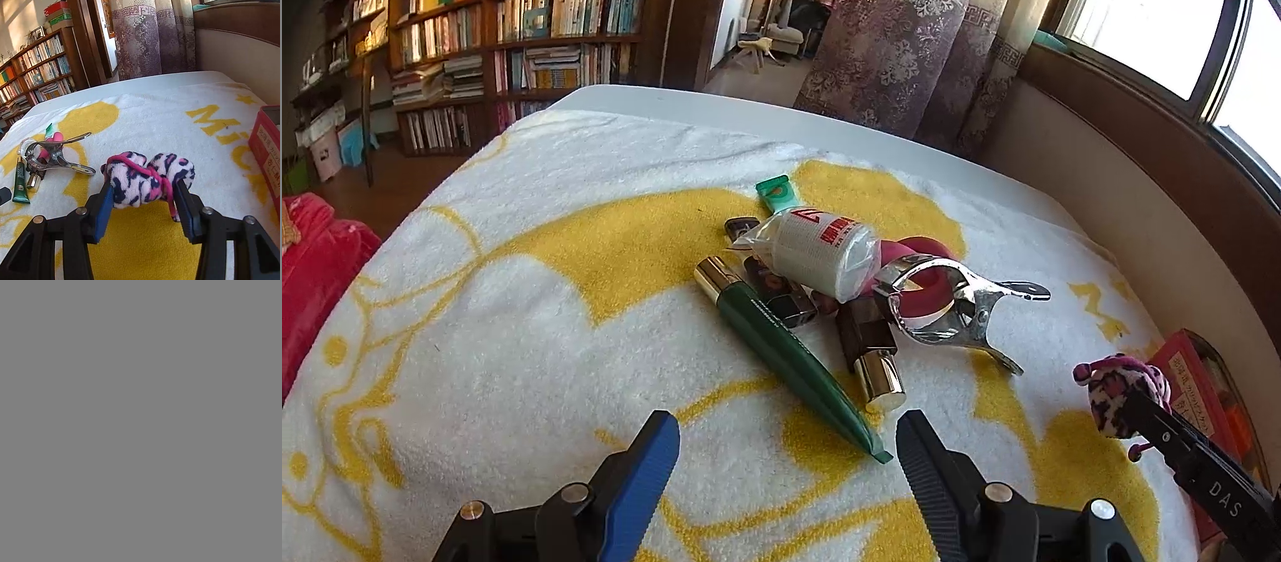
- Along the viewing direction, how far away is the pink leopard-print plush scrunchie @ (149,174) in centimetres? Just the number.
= 11.4
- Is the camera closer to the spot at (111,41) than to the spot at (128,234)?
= No.
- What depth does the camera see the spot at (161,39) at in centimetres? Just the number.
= 64.5
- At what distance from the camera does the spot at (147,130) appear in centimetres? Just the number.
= 24.8
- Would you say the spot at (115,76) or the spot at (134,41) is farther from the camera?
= spot at (115,76)
